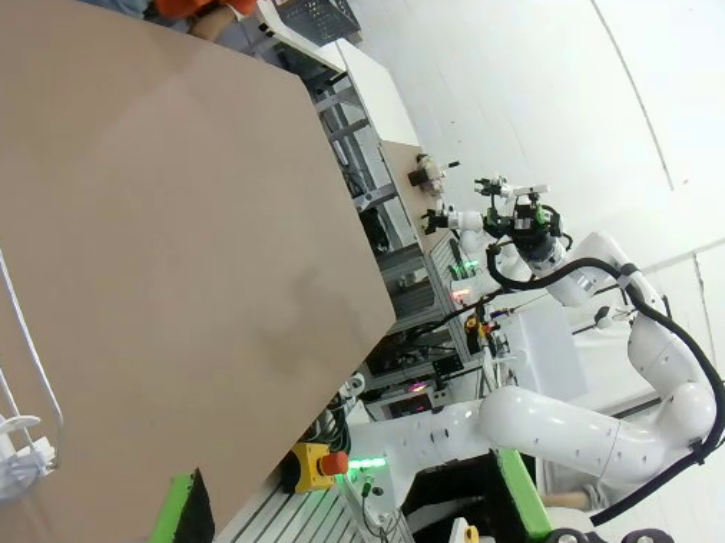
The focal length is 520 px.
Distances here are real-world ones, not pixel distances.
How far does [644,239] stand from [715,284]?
0.796 m

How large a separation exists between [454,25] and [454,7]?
0.157 metres

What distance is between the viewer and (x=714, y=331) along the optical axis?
386.9 centimetres

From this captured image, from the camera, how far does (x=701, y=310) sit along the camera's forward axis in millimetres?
3894

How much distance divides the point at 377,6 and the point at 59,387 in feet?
14.821

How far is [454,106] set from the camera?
13.692 ft

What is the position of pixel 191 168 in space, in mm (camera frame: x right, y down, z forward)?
(-209, -131, 608)

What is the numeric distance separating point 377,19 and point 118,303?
171.87 inches

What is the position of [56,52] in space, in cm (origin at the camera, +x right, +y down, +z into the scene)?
(-30.8, -23.5, 43.8)

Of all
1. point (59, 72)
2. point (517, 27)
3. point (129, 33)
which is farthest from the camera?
point (517, 27)

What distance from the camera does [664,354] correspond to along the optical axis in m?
0.852

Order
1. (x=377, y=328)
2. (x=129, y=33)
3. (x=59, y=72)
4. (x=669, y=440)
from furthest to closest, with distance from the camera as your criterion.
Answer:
(x=377, y=328)
(x=669, y=440)
(x=129, y=33)
(x=59, y=72)

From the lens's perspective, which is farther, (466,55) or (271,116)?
(466,55)

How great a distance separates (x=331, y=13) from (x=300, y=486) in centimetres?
117.2

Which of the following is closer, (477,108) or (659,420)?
(659,420)

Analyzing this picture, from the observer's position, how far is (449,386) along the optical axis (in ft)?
10.166

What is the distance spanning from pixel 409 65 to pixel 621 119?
1821 mm

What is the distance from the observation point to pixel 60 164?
16.11 inches

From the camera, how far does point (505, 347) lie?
2.831m

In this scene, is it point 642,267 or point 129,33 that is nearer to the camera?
point 129,33

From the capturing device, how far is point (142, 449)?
0.391m

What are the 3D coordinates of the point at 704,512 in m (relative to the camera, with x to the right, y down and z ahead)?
(2.107, 1.381, 2.421)

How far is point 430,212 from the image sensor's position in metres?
2.610
